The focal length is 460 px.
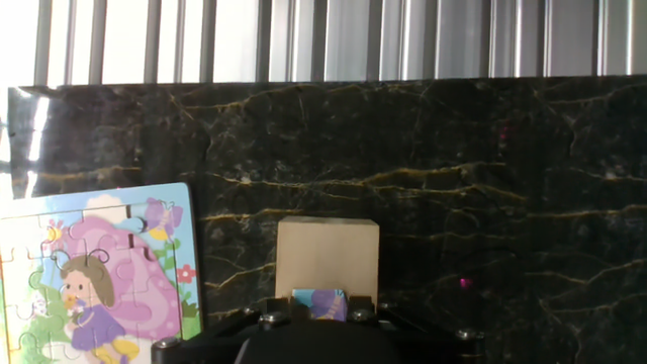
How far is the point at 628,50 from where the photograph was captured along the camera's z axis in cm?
32.1

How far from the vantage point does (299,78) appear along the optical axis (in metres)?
0.33

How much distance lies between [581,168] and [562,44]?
0.09 m

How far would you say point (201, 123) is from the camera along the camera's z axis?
0.32m

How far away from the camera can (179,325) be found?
12.34 inches

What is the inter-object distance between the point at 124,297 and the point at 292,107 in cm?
17.5

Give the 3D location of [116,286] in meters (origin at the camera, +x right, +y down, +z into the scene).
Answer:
(-0.144, 0.075, 0.315)

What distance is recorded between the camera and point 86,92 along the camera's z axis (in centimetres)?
32.4

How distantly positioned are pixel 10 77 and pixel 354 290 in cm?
28.5

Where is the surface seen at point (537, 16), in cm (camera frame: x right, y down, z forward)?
(14.9, -11.4, 32.4)

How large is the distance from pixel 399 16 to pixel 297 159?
12.5cm

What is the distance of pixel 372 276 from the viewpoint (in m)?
0.26

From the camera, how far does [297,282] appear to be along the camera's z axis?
0.849 ft

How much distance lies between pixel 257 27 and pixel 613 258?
29.6 centimetres

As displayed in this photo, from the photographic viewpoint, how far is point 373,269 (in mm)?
258

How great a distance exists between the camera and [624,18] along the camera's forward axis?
1.057ft

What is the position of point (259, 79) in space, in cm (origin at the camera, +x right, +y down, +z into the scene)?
(-4.8, -7.0, 32.5)

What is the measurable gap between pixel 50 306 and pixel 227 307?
0.12 metres
